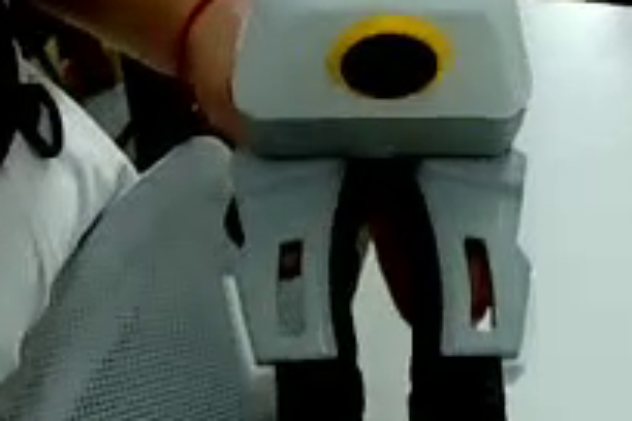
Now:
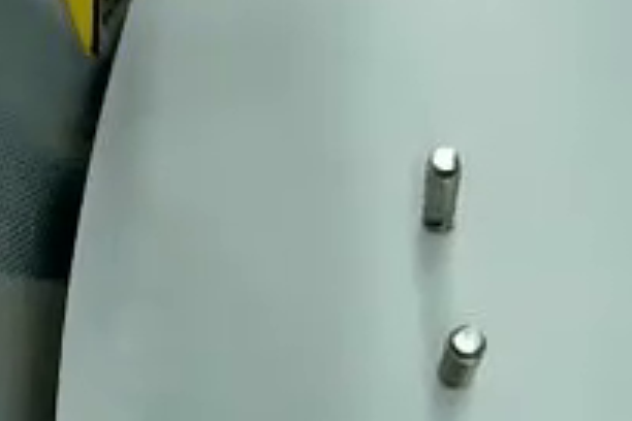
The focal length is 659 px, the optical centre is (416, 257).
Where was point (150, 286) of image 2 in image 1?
out of view
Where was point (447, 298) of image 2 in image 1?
out of view
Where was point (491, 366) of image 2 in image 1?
out of view
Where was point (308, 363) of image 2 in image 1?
out of view
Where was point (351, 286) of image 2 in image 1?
out of view
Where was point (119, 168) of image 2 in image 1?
out of view
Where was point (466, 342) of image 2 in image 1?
out of view
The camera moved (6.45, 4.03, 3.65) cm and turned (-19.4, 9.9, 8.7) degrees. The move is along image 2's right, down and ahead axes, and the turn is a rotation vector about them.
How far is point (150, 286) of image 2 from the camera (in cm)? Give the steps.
Same point in image 1: out of view, so can't triangulate
Estimated depth ~ 31.6 cm
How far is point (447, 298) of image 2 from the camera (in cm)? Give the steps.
Same point in image 1: out of view, so can't triangulate
Estimated depth ~ 31.7 cm
